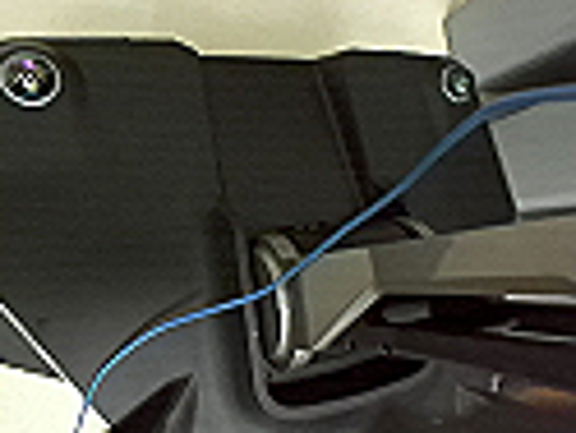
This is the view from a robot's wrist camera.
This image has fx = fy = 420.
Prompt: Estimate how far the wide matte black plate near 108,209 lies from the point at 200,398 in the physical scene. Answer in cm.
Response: 19.5 cm

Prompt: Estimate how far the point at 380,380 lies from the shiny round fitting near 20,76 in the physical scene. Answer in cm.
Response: 46.2 cm

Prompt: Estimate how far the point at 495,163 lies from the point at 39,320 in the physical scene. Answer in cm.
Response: 59.5 cm

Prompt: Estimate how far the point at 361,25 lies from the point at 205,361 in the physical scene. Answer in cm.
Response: 81.4 cm

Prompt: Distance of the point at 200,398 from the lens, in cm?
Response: 37.5 cm

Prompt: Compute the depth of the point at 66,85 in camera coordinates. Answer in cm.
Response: 40.0 cm

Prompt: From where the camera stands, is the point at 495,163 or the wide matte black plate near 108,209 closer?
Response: The wide matte black plate near 108,209

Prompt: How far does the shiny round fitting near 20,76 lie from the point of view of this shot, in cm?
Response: 37.6 cm

